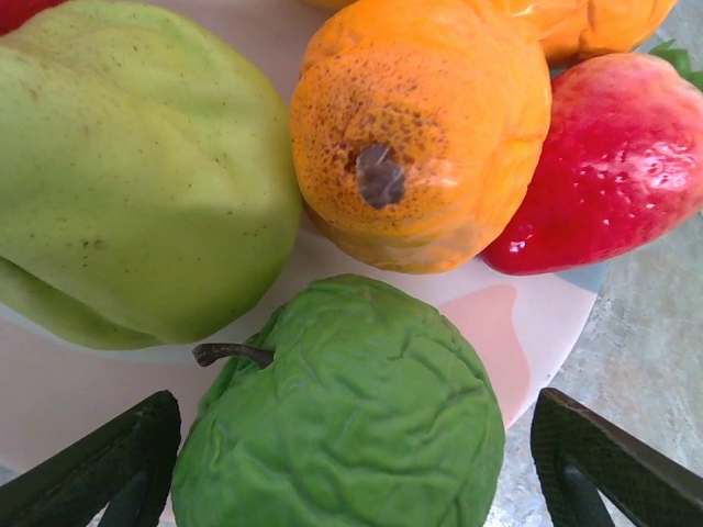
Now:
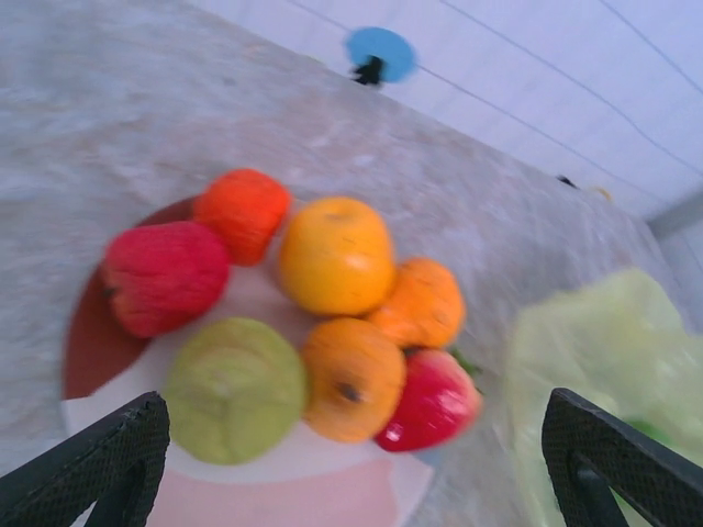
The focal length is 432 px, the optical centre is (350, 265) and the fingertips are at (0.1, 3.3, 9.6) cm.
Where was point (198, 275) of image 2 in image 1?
out of view
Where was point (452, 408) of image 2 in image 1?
[656, 182]
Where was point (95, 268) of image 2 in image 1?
out of view
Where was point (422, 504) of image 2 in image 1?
[573, 353]
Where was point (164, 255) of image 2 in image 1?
out of view
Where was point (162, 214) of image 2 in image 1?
out of view
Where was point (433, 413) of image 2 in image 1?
[609, 195]
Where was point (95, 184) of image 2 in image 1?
out of view
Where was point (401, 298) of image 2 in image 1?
out of view
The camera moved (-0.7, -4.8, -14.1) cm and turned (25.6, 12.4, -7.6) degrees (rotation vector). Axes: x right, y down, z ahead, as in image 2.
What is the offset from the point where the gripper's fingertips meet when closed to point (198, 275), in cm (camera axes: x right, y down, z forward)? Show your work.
Same point in image 1: out of view, so can't triangulate
Depth by eye ≈ 22.0 cm
Right of the camera = (x − centre x) × depth / focal length = (198 − 350) × 22.0 / 432 = -7.7 cm
Down from the camera = (y − centre y) × depth / focal length = (275 − 265) × 22.0 / 432 = 0.5 cm
From the fingertips = (right, down, depth) − fingertips = (-7.7, 0.5, 22.0) − (0.1, 3.3, 9.6) = (-7.8, -2.8, 12.4) cm
Would the fingertips close on that exact spot? no
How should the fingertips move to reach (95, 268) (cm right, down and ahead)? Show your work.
Same point in image 1: out of view, so can't triangulate
Depth by eye ≈ 24.8 cm
Right of the camera ≈ -14.8 cm
Down from the camera ≈ 0.2 cm
From the fingertips = (right, down, depth) − fingertips = (-14.8, 0.2, 24.8) − (0.1, 3.3, 9.6) = (-14.9, -3.1, 15.2) cm
Would the fingertips close on that exact spot? no
